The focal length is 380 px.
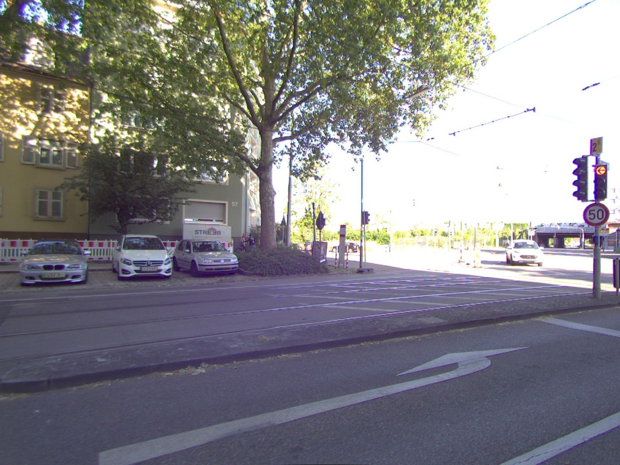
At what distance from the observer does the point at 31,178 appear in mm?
22828

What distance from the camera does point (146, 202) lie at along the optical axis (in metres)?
21.9

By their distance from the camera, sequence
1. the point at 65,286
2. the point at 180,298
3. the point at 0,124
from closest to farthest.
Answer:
the point at 180,298, the point at 65,286, the point at 0,124

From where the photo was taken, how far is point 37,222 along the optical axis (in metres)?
23.0

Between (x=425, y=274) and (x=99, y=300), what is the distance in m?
10.9

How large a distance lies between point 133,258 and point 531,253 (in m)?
22.8

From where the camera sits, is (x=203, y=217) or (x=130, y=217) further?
(x=203, y=217)

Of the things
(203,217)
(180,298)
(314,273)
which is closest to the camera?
(180,298)

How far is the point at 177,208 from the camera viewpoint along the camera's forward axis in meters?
26.6

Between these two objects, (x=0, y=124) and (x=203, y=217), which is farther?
(x=203, y=217)

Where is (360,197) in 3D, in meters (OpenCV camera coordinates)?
(2.69, -1.77, 20.12)

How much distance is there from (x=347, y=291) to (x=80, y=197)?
2097cm

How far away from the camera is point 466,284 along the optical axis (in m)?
11.9

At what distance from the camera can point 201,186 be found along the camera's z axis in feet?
90.1

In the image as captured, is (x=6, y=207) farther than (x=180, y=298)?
Yes

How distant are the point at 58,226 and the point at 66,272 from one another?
540 inches

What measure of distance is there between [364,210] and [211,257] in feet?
25.2

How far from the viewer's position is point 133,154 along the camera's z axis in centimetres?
2165

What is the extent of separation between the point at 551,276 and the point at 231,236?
17826 mm

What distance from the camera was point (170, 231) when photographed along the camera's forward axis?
2640 centimetres

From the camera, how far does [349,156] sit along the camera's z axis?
22.1 metres

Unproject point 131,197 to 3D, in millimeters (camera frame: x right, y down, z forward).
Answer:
(-9673, -1813, 21326)

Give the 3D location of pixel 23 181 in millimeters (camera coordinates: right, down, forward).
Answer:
(-16333, -2798, 22634)
